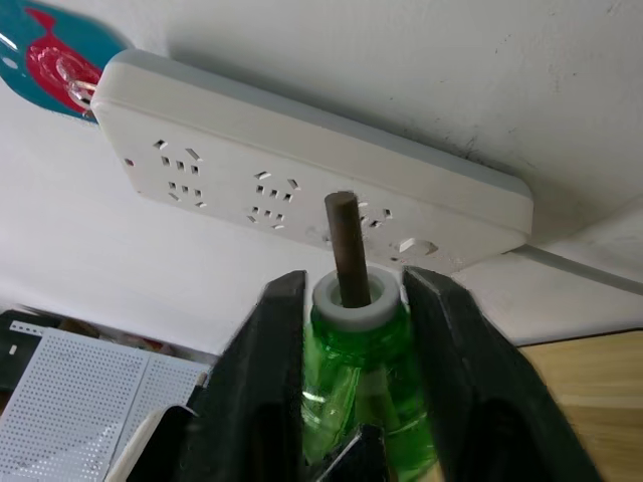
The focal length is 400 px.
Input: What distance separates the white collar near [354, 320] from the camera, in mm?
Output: 88 mm
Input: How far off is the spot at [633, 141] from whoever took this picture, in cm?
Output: 13.7 cm
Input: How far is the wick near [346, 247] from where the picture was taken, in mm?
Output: 91 mm
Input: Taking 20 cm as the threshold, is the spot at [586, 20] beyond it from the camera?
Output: No
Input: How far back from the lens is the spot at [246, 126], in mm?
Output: 140 mm
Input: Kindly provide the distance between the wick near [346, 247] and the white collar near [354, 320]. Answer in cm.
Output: 1.7 cm
